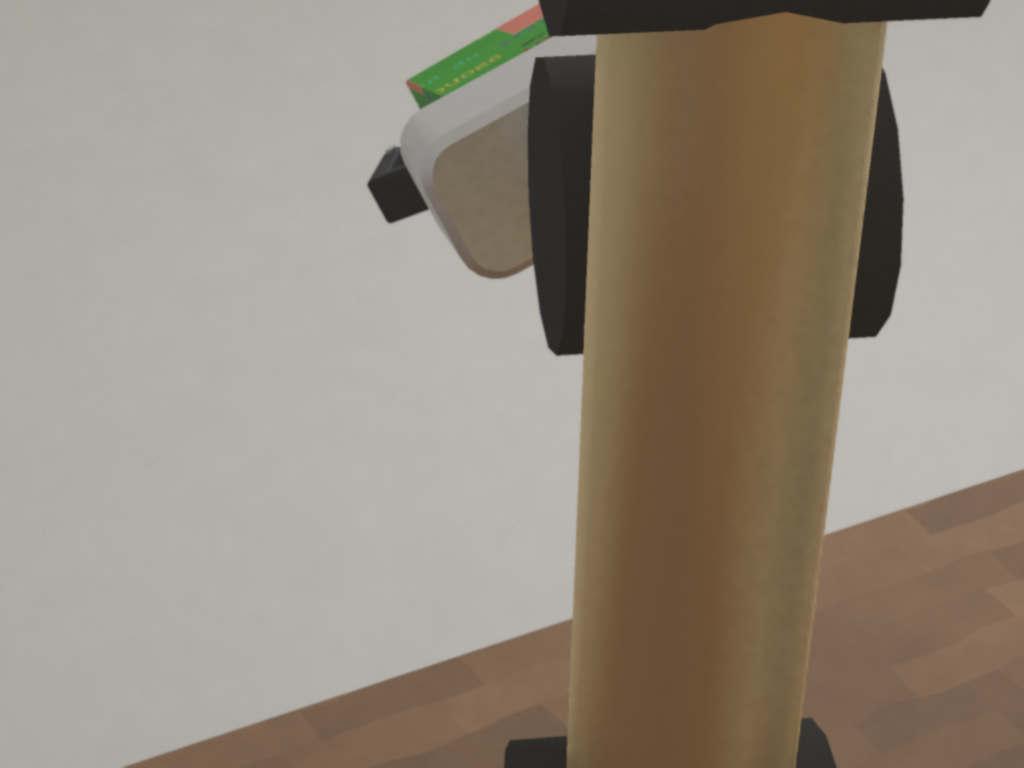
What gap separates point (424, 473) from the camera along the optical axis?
2.24 metres

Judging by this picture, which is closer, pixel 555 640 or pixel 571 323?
pixel 571 323

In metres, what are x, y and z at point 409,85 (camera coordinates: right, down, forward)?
(-0.041, -0.119, 0.980)

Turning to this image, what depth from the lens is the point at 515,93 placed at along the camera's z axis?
823 mm

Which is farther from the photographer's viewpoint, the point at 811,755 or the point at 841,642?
the point at 841,642

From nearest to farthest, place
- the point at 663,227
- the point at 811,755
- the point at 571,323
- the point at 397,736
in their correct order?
1. the point at 663,227
2. the point at 571,323
3. the point at 811,755
4. the point at 397,736

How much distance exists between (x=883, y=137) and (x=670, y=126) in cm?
14.0

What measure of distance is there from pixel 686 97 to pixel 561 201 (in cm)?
12.9

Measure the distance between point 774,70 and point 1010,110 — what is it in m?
2.37

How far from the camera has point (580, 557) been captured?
67.5cm

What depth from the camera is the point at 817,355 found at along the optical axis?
1.997 ft

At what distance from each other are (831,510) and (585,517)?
5.107 ft

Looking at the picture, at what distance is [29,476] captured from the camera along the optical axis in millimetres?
2230

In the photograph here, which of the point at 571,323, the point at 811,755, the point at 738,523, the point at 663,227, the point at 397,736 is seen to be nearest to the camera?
the point at 663,227

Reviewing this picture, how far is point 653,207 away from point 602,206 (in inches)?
0.80

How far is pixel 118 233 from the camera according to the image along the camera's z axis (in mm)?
2599

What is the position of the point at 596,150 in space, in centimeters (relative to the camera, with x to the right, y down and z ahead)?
(2.0, -5.7, 59.7)

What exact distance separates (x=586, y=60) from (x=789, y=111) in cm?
15.4

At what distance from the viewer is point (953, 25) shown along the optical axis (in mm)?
3041

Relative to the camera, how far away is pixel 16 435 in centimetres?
228.4

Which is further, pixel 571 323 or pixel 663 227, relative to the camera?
pixel 571 323

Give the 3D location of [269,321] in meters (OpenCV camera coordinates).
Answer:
(-0.241, -0.062, 2.454)

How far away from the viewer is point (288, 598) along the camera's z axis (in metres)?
2.08
